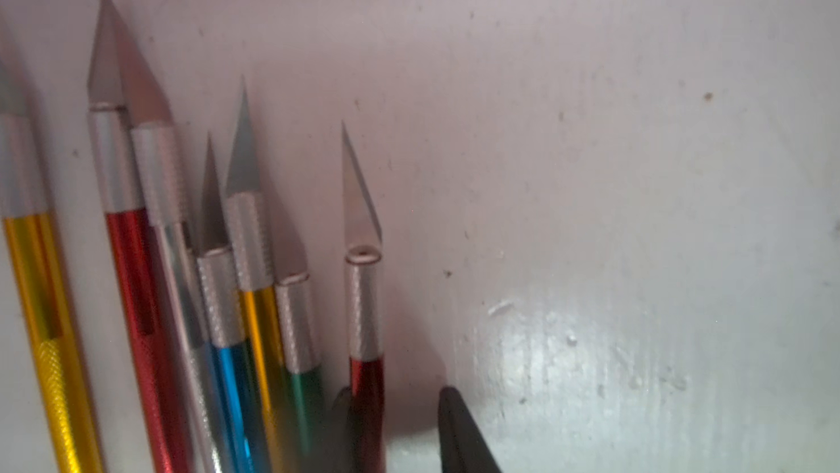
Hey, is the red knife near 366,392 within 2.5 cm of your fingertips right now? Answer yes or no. yes
